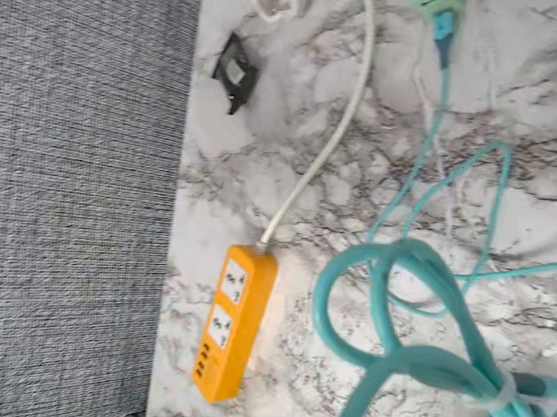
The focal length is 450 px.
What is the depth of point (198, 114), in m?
0.585
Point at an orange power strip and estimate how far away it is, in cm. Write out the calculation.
Pixel: (248, 275)
Edges: (207, 400), (256, 252)
Span in the image = √((256 - 207)² + (400 - 252)²) = 156 px
True span ≈ 16.4 cm
Distance = focal length × true span / span in the image = 450 × 16.4 / 156 = 47.3 cm
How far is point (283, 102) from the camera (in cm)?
46.4
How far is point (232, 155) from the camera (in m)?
0.526
